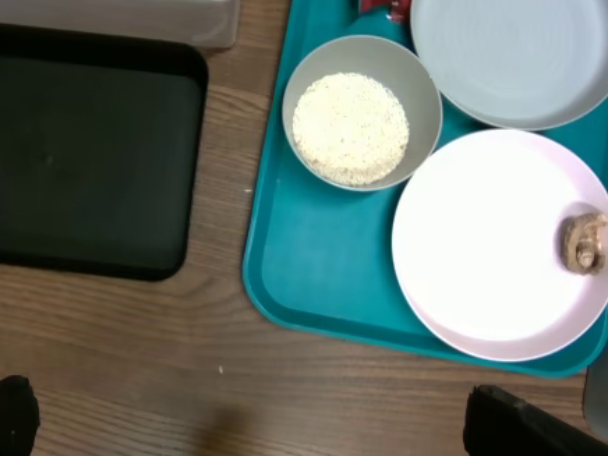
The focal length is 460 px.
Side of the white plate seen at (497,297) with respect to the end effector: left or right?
right

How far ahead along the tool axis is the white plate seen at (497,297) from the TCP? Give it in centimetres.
24.6

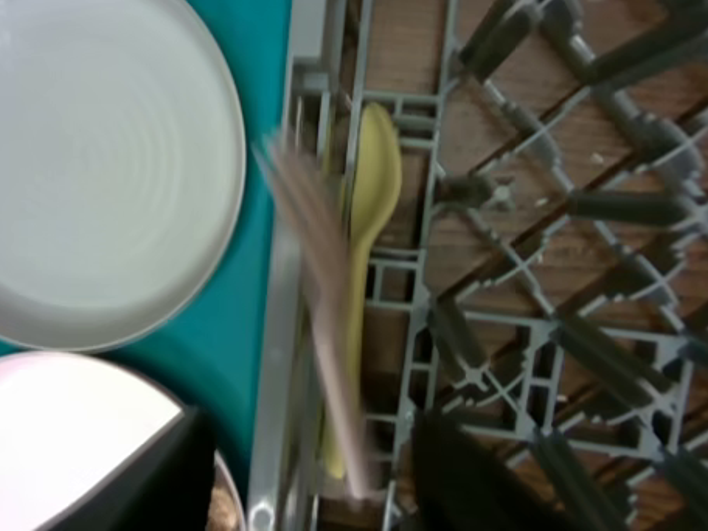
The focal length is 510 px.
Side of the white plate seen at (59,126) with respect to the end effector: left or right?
left

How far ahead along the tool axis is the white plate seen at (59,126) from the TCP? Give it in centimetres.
17.6

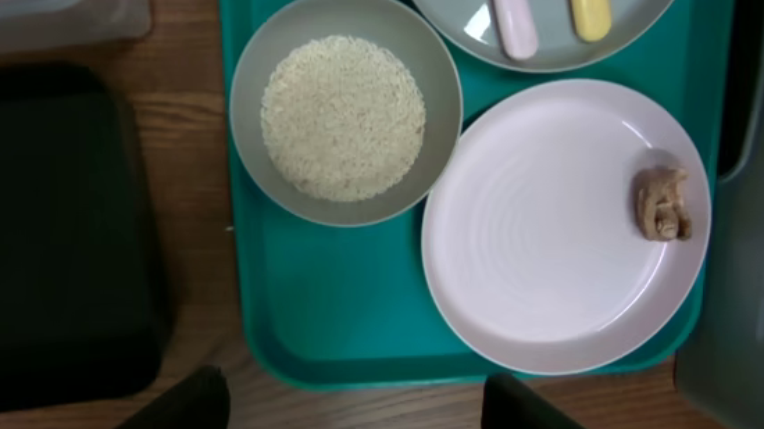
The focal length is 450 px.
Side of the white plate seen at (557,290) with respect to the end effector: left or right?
right

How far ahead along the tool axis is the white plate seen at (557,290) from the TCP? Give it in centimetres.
18.4

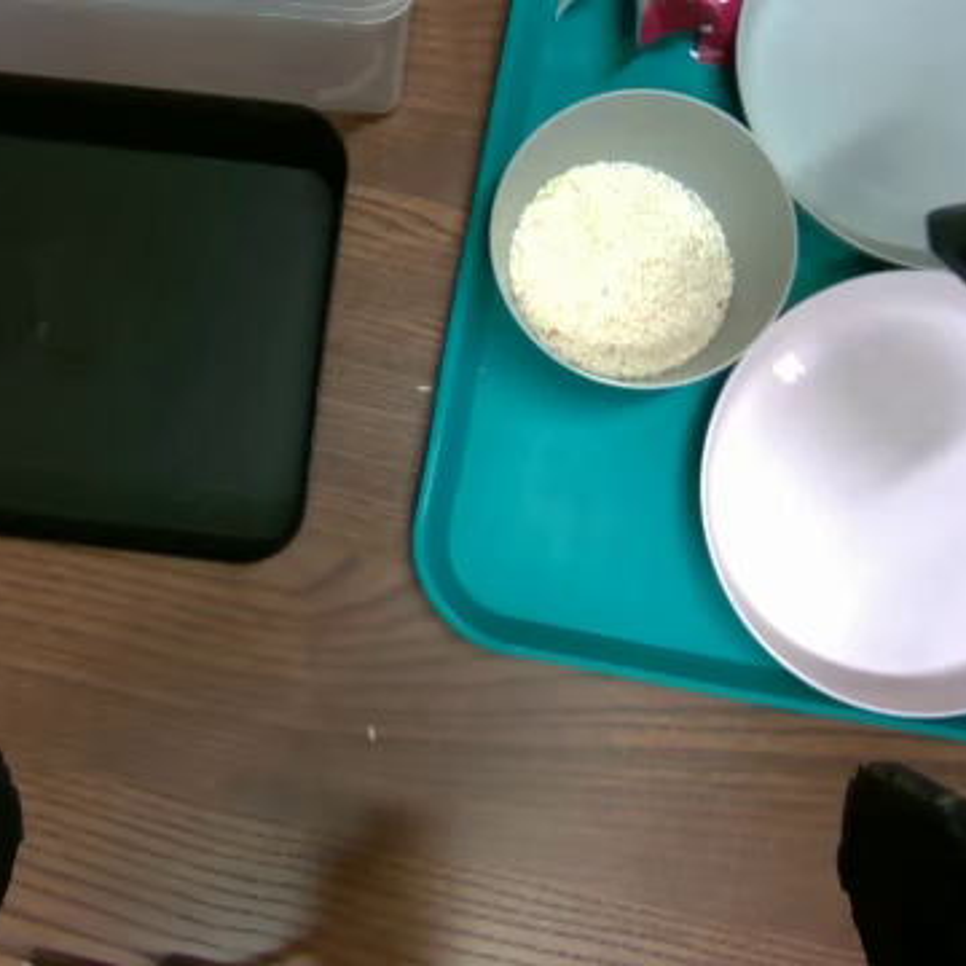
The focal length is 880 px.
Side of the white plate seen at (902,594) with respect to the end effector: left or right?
right

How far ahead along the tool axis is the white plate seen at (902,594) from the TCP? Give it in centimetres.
24.6

